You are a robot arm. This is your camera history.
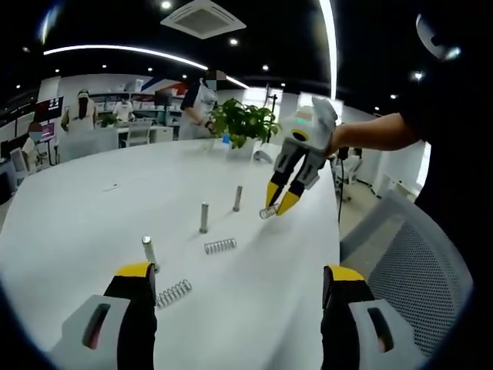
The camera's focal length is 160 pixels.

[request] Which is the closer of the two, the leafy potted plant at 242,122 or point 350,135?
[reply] point 350,135
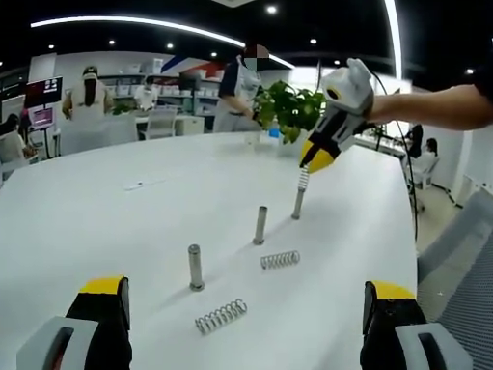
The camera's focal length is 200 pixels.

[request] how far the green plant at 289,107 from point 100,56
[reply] 5.062m
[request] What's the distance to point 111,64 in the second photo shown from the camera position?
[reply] 3.376m
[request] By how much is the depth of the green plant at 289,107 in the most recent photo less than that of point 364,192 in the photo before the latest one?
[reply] 2.881m
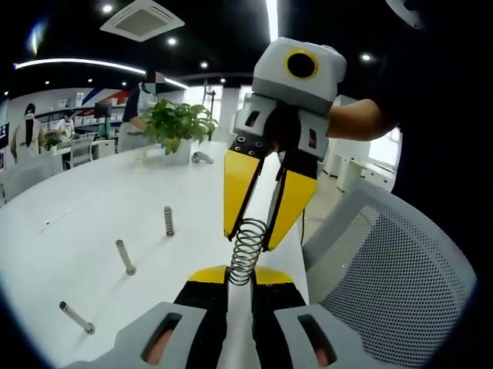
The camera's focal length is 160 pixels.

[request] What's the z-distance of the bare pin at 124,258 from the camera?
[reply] 0.161m
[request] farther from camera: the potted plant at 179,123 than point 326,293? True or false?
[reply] true
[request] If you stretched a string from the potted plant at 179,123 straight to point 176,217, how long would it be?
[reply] 0.499m
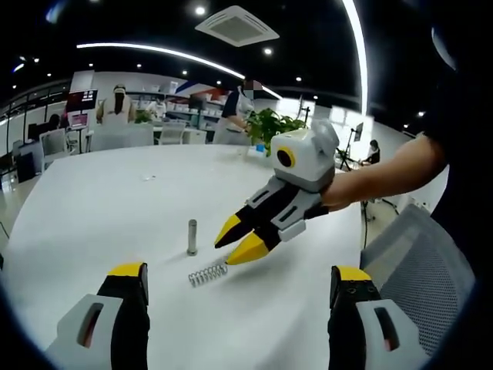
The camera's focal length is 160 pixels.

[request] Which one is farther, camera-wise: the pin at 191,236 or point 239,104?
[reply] point 239,104
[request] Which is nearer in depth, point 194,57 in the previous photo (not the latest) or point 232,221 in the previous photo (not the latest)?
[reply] point 232,221 in the previous photo (not the latest)
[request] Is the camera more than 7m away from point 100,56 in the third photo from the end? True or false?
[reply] false
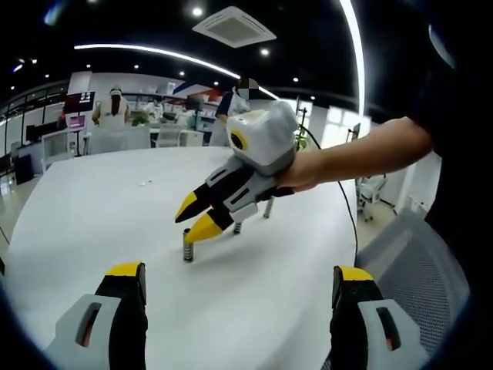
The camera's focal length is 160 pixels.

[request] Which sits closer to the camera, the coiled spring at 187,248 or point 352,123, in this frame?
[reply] the coiled spring at 187,248
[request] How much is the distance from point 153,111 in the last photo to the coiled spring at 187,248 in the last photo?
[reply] 4.366m
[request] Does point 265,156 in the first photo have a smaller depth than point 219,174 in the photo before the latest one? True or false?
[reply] false
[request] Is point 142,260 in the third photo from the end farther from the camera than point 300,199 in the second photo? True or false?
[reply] false
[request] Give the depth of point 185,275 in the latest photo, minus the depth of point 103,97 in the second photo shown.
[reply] -1.527m
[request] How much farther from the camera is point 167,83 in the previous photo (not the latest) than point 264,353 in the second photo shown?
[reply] 3.734m
